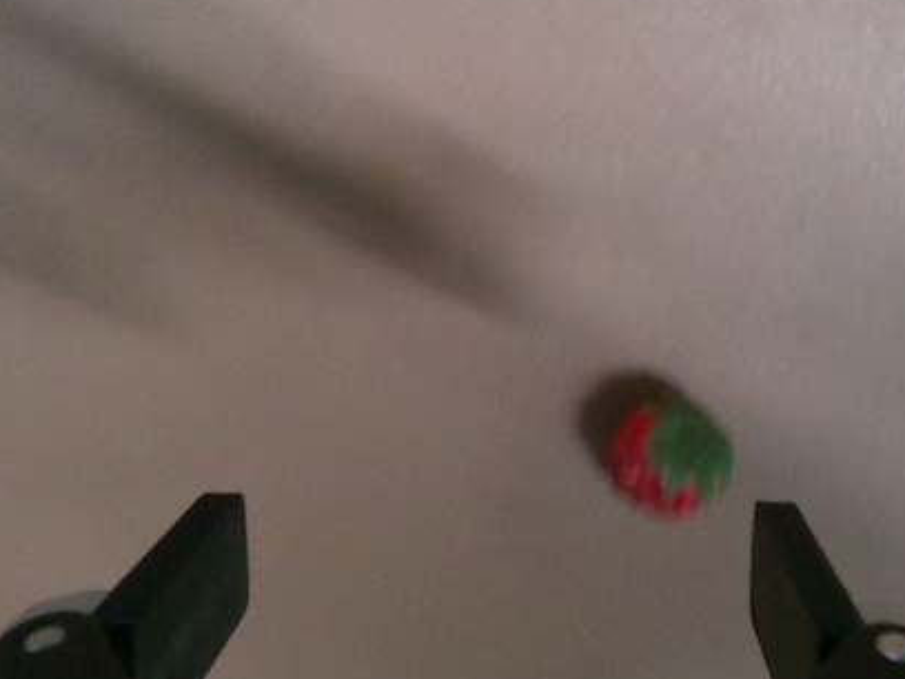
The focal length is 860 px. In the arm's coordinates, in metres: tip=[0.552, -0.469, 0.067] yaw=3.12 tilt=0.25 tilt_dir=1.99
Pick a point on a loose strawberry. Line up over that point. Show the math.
Loose strawberry: at (673, 453)
Where the gripper would land: (486, 374)
Offset right in the picture ≈ 0.045 m
Offset up in the picture ≈ -0.014 m
Picture right, in the arm's axes = (cos(yaw), sin(yaw)) = (cos(3.12), sin(3.12)) = (-1.000, 0.022)
Picture up, in the arm's axes = (-sin(yaw), cos(yaw)) = (-0.022, -1.000)
Move = offset right × picture right + offset up × picture up = 0.045 × (-1.000, 0.022) + (-0.014) × (-0.022, -1.000) = (-0.045, 0.015) m
Target = tip + move = (0.552, -0.469) + (-0.045, 0.015) = (0.507, -0.454) m
Distance to move = √((-0.045)² + 0.015²) = 0.047 m
Lined up to begin with (within 0.02 m)? 0.047 ≥ 0.02, so no
